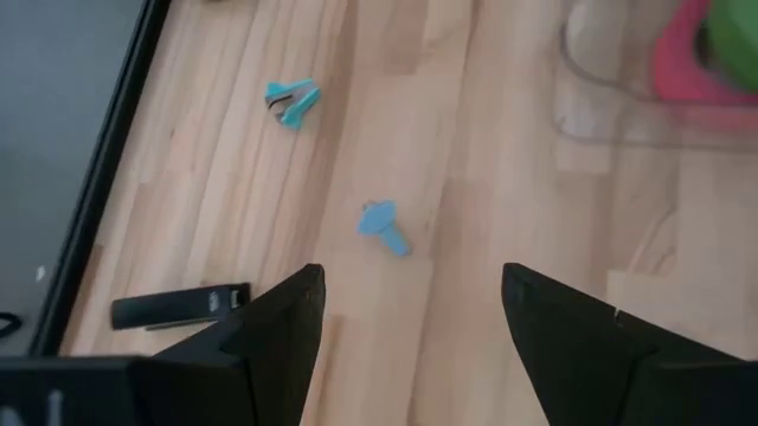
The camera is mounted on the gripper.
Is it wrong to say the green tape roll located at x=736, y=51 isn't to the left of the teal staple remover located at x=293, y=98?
no
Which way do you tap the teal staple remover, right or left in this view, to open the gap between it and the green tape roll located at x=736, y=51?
left
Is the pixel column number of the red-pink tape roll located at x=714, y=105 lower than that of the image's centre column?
no
